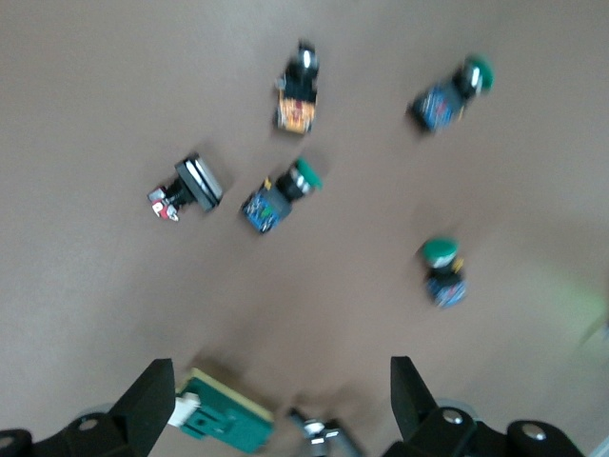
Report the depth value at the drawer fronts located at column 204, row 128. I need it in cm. Drawer fronts not found
